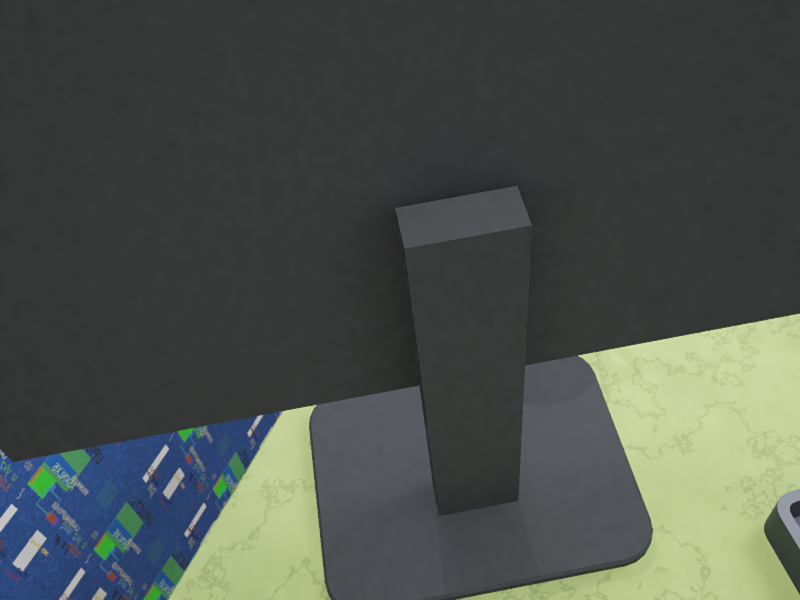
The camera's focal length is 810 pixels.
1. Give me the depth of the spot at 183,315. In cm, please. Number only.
39.0
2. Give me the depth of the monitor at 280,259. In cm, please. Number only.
37.1
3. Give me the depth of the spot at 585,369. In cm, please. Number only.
61.2
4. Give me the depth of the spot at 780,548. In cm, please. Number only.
51.4
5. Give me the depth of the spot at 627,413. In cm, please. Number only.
59.6
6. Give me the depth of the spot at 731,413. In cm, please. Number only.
58.8
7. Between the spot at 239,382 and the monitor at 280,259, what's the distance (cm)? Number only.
9.9
